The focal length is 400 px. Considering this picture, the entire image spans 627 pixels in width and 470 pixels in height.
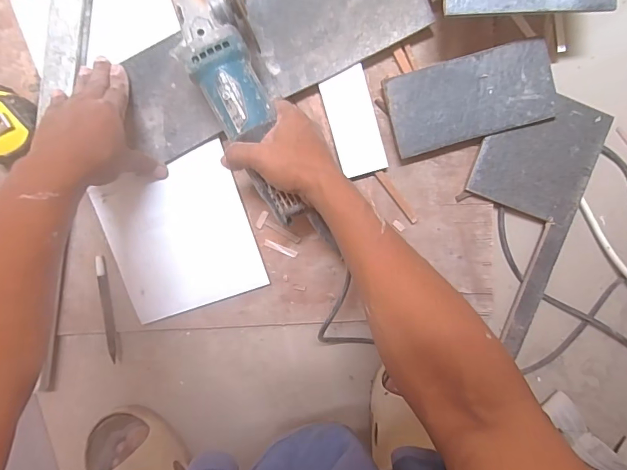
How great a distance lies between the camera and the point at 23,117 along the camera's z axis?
47.3 centimetres

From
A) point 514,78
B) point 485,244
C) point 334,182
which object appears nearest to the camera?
point 334,182

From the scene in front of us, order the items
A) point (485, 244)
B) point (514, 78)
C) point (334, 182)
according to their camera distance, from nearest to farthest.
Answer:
1. point (334, 182)
2. point (514, 78)
3. point (485, 244)

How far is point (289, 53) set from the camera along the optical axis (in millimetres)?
466

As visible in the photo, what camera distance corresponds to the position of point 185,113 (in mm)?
482

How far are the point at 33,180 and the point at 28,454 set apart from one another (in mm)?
381

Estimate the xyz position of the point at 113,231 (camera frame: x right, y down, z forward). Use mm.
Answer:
(-239, -4, 512)

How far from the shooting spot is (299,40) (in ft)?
1.52

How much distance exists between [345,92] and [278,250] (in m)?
0.21

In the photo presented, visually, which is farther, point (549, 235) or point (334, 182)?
point (549, 235)

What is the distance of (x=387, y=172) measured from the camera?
495 mm

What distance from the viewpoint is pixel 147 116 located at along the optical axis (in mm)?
482

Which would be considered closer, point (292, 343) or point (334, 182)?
point (334, 182)

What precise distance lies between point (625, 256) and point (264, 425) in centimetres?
54.6

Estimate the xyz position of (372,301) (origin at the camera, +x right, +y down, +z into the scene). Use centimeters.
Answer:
(5.0, 5.5, 32.9)

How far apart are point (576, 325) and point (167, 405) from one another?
56.2 cm

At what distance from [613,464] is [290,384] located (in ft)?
1.52

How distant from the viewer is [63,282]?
1.714 feet

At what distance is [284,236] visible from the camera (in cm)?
51.1

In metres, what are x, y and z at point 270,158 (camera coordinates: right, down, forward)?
(-0.038, -0.071, 0.375)

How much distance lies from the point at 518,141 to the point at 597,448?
0.45 meters

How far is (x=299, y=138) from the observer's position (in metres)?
0.38
